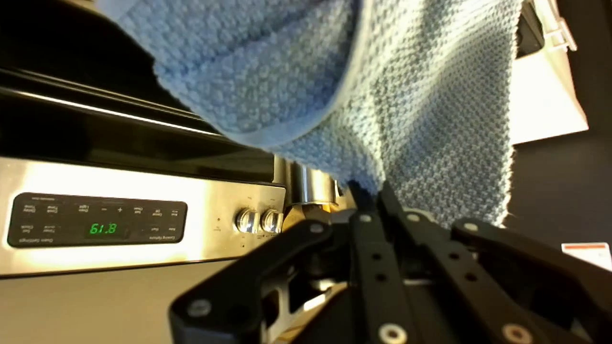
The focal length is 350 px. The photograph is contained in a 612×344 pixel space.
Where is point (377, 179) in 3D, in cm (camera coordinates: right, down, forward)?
(3.2, 0.3, 16.4)

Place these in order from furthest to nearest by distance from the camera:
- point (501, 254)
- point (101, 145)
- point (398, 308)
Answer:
point (101, 145), point (501, 254), point (398, 308)

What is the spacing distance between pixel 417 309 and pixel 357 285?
16mm

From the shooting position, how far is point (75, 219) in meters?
0.513

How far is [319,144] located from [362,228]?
56 mm

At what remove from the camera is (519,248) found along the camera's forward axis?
4.25 inches

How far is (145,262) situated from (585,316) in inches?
23.61

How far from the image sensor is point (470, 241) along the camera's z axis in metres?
0.116

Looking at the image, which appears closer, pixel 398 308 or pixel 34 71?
pixel 398 308

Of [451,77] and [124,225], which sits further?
[124,225]

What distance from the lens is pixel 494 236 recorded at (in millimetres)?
115

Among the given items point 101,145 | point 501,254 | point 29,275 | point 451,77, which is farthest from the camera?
point 101,145

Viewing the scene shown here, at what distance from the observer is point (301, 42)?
0.489ft

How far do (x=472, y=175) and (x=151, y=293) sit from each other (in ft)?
1.873

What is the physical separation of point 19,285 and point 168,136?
12.10 inches

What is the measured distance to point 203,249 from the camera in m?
0.639

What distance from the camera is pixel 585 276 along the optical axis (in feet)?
0.313

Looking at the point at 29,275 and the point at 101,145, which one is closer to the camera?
the point at 29,275

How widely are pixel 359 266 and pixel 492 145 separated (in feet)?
0.419

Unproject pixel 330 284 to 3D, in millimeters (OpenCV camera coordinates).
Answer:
(8, 40, 124)

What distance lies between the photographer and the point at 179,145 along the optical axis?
0.659m

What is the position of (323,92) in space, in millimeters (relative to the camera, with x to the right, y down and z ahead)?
(7, -36, 159)

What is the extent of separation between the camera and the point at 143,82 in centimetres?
63.0
